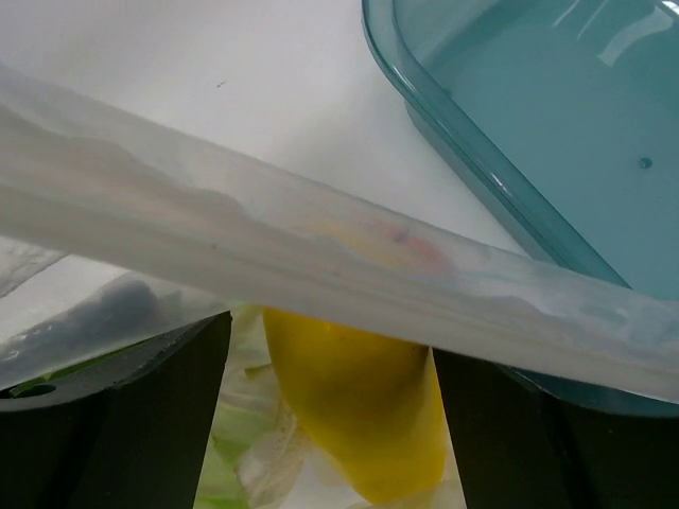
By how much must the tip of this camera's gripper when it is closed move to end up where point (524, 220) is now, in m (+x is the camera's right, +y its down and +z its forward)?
(0.085, -0.037, 0.032)

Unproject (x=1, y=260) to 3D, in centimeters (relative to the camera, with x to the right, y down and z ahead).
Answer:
(-20.9, 0.1, 25.4)

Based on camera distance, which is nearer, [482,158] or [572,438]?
[572,438]

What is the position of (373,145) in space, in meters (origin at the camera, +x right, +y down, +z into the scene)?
(0.023, -0.074, 0.272)

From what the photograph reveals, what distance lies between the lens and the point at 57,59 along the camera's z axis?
0.29m

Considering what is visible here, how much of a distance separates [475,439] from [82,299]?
0.25 m

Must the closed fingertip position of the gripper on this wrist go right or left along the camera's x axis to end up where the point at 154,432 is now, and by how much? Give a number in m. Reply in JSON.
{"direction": "left", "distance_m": 0.035}

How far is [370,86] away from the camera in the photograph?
28.1cm

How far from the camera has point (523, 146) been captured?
26.9cm

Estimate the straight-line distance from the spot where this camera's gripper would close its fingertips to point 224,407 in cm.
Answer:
10.1

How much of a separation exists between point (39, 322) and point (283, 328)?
190 mm

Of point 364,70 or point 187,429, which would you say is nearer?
point 187,429

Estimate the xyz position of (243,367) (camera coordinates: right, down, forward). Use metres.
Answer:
(-0.050, 0.057, 0.216)

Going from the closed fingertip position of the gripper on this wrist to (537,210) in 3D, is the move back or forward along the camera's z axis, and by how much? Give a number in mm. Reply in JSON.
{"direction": "forward", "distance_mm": 27}

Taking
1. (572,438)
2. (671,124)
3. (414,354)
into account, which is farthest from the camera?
(671,124)

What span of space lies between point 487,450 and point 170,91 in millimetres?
291

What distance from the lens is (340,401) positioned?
14.0cm

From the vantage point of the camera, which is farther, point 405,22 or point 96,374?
point 405,22

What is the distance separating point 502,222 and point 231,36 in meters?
0.23

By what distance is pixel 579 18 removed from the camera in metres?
0.29

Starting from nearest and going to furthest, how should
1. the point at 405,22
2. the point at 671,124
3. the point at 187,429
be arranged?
the point at 187,429 → the point at 405,22 → the point at 671,124

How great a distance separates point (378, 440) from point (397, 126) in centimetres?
20.1

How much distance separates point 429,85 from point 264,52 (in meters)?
0.15

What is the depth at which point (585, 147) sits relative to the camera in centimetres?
26.7

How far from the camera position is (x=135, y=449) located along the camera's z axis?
0.256 feet

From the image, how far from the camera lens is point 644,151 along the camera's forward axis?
0.27 meters

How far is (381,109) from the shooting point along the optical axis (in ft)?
0.91
